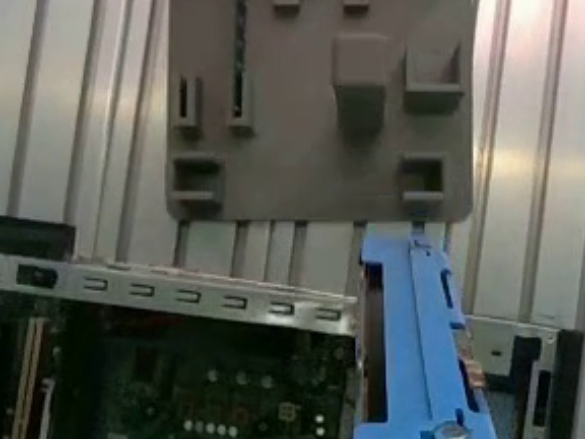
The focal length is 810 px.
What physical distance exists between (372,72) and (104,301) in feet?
0.571

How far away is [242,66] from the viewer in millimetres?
552

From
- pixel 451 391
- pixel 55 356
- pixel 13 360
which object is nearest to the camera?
pixel 451 391

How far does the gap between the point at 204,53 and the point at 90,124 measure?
9.4 cm

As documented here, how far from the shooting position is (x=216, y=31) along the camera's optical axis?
1.851ft

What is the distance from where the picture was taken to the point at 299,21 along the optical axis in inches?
22.08

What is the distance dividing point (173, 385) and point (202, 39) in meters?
0.234

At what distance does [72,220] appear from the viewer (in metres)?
0.572

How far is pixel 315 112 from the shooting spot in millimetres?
555

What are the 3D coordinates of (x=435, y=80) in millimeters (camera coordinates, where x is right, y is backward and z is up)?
(97, -542, 94)

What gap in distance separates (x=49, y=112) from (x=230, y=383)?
22.6cm

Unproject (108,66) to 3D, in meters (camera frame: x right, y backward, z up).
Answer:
(-0.126, -0.579, 0.106)

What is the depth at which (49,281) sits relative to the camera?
388 millimetres

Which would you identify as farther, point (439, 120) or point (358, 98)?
point (439, 120)

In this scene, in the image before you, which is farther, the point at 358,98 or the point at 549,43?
the point at 549,43

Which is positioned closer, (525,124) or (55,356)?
(55,356)

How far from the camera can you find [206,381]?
532mm

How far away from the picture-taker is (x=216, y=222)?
22.17 inches

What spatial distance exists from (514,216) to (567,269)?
0.168ft

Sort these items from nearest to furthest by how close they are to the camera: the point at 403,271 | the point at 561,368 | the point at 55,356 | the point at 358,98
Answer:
the point at 403,271, the point at 561,368, the point at 358,98, the point at 55,356

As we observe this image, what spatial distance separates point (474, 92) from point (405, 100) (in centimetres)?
5.8

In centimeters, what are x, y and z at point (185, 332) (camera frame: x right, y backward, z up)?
(-6.9, -53.7, -7.4)

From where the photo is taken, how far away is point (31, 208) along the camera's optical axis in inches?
22.62
